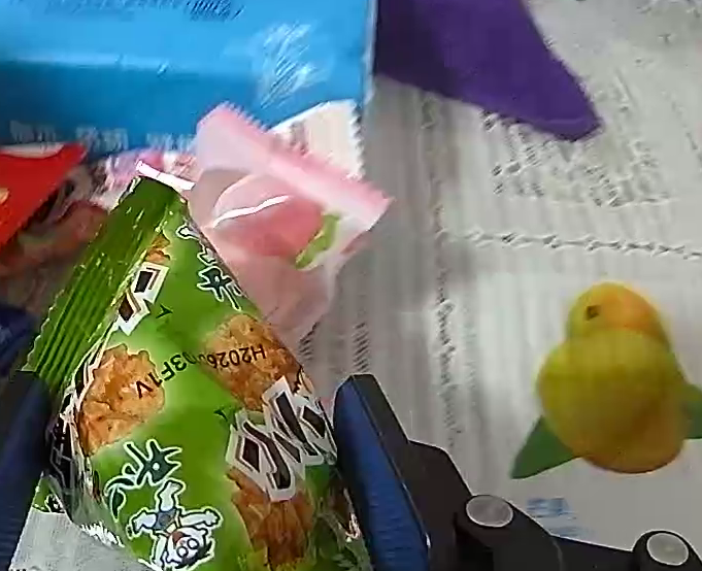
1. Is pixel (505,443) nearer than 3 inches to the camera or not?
no
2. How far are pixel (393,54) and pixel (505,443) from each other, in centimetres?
Close to 15.5 centimetres.
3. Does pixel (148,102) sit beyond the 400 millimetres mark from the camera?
no
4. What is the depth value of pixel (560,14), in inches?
Roughly 11.6 inches from the viewpoint.
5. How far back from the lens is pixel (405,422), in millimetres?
Approximately 167 millimetres.
